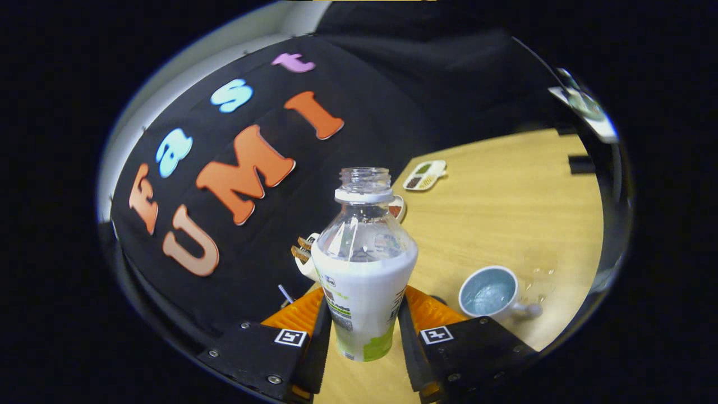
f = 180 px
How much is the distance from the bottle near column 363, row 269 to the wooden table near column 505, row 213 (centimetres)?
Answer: 34.2 cm.
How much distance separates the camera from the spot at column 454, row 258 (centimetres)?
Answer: 31.4 cm.
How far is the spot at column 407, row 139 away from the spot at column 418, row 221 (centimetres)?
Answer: 54.4 cm.
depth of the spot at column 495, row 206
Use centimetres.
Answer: 31.3 cm.
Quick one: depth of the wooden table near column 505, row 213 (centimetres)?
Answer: 28.3 cm.
